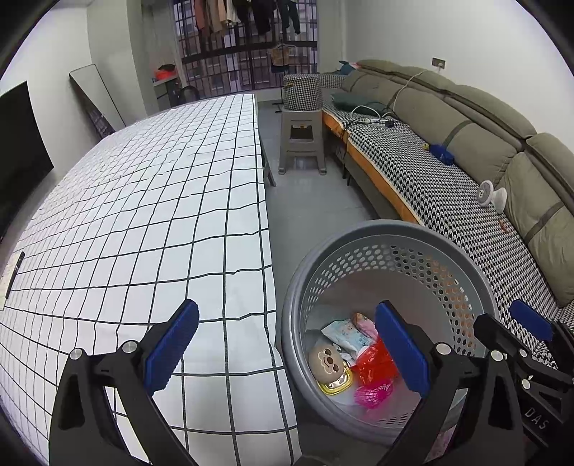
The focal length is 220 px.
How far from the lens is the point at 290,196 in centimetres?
145.3

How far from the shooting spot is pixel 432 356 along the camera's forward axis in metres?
0.06

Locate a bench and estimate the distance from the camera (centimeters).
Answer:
(151, 222), 25.6 centimeters

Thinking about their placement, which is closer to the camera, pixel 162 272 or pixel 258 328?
pixel 258 328

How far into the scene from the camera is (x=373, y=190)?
1089mm

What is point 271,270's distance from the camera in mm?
196

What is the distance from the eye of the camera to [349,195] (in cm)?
143.3

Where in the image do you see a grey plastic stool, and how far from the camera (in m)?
(302, 143), 1.509 m

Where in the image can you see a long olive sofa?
[477, 118]

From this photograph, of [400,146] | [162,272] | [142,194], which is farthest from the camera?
[400,146]

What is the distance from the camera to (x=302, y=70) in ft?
9.56

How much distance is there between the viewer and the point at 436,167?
861mm

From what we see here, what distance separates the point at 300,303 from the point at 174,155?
1.276ft

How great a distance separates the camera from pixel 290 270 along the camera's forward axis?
1060 millimetres

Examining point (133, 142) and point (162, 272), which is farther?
point (133, 142)

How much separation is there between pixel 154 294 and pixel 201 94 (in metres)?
4.01

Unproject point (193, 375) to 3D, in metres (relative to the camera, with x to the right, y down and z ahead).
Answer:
(-0.072, 0.104, 0.134)

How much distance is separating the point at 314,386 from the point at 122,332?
0.18 metres

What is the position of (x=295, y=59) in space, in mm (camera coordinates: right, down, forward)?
(134, -3011, 2749)

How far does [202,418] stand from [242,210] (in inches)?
8.68
